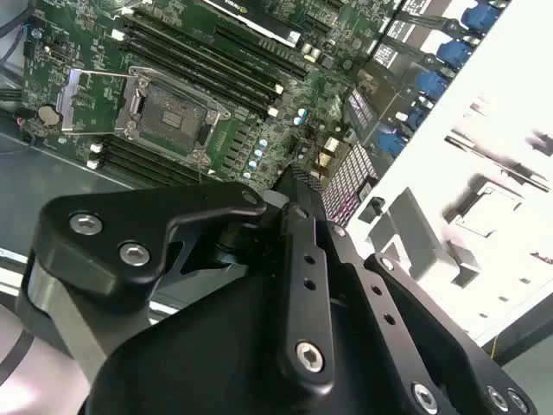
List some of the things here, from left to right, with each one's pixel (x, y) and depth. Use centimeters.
green computer motherboard: [140, 92], 32.7 cm
gray plastic part: [405, 229], 33.0 cm
metal bracket: [429, 61], 20.5 cm
metal bracket: [452, 28], 19.8 cm
gray plastic part: [469, 267], 39.6 cm

